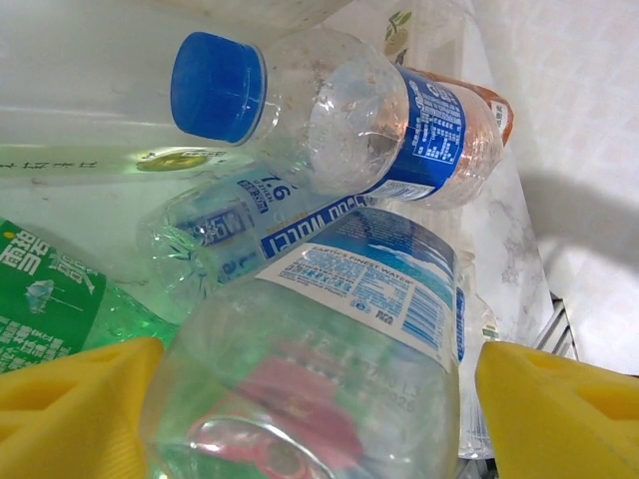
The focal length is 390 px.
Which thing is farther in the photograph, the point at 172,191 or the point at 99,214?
the point at 172,191

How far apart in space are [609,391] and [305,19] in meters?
0.191

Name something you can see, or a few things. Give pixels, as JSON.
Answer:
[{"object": "blue-and-white label", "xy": [369, 299]}]

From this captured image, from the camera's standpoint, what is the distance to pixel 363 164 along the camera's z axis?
140 millimetres

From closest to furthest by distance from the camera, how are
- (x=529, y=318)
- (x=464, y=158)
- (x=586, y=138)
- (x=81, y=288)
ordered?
(x=81, y=288), (x=464, y=158), (x=529, y=318), (x=586, y=138)

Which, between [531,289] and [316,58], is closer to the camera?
[316,58]

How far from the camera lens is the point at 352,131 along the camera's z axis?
0.434ft

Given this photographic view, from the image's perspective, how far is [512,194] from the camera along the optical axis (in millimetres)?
569

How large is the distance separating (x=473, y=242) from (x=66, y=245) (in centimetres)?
39.0

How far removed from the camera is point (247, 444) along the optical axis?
0.073 m

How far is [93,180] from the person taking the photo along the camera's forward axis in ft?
0.541

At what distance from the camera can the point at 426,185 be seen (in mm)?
169

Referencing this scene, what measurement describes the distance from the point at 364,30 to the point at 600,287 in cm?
54.4

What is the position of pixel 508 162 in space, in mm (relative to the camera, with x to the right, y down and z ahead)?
(285, -113, 580)

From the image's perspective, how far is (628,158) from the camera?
553 millimetres

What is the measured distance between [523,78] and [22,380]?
2.392 ft

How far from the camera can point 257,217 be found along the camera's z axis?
0.499 ft

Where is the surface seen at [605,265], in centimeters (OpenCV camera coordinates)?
(44.2, 4.3, 59.5)
